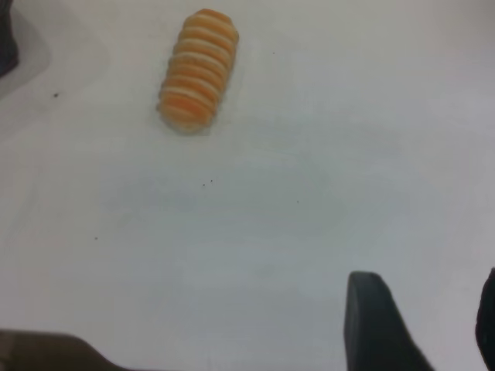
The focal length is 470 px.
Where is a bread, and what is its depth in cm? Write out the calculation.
Position in the image: (202, 61)
Edges: (169, 61), (226, 80)
Size in pixels = sqrt((226 - 169)**2 + (80 - 61)**2) = 60 px
Physical size ~ 6.2 cm
Distance from the camera = focal length * physical size / size in pixels = 470 * 6.2 / 60 = 48.6 cm
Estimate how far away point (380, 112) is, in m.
0.51
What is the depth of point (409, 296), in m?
0.42
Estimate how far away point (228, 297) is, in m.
0.42
